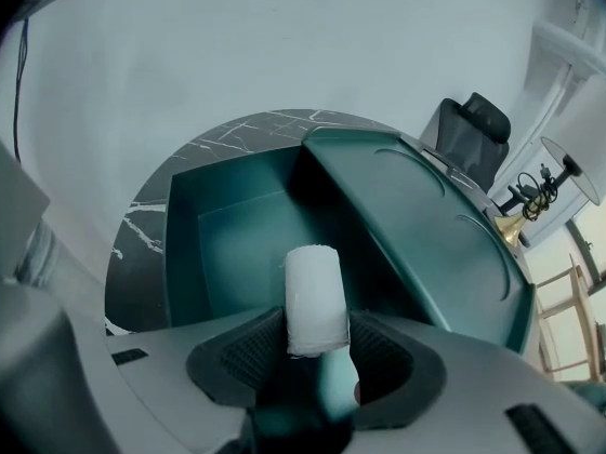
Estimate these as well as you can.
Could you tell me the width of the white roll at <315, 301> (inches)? Roughly 1.4 inches.
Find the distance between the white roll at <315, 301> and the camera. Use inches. Roughly 3.5 inches.
